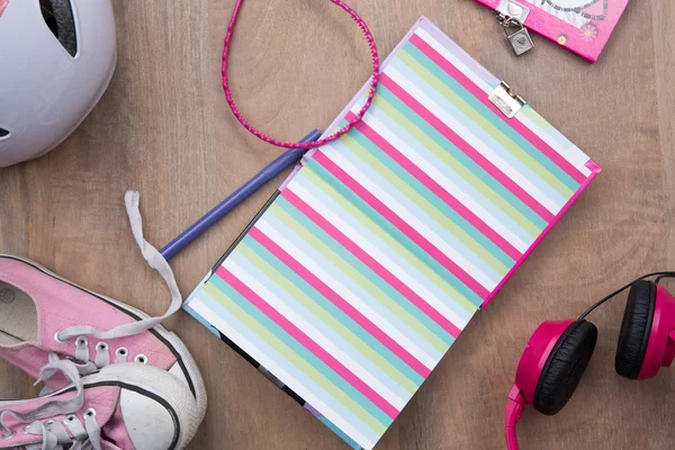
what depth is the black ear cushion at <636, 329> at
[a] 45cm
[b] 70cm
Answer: b
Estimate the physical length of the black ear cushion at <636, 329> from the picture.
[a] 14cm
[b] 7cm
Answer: b
